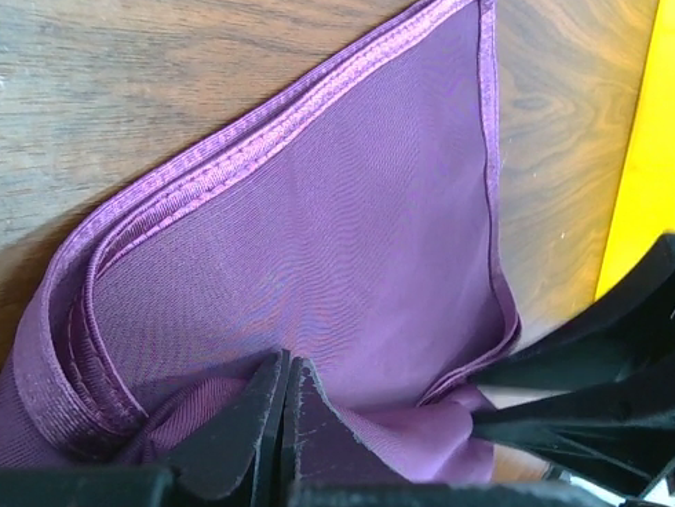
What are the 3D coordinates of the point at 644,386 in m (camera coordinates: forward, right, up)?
(0.198, 0.113, -0.049)

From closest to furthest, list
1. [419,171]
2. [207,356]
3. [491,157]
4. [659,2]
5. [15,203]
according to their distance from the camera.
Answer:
[15,203], [207,356], [419,171], [491,157], [659,2]

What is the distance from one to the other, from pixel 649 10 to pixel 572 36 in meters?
0.23

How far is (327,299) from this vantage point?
16.5cm

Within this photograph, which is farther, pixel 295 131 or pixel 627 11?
pixel 627 11

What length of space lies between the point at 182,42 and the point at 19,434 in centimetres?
8.0

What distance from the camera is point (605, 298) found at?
24.1 cm

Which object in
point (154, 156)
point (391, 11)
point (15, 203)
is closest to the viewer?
point (15, 203)

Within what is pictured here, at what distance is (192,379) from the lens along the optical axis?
12.5 centimetres

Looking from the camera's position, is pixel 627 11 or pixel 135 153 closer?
pixel 135 153

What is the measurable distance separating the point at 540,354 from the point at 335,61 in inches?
6.76

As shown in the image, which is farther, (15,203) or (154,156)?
(154,156)

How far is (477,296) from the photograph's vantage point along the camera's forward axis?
0.887 ft

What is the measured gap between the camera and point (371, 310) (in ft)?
0.62

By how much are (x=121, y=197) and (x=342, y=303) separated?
0.09 metres

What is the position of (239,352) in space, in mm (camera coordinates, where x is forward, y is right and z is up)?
(137, -25, -25)

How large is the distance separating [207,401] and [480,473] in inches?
6.44

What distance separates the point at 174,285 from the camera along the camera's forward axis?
0.12m

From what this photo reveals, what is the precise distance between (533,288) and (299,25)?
282 millimetres

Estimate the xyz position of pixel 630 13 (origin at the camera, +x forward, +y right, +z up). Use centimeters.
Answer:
(42.5, 22.4, 18.4)

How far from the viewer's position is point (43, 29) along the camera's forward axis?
3.37 inches

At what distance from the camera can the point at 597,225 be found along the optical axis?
497 millimetres

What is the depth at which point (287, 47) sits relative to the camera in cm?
13.1
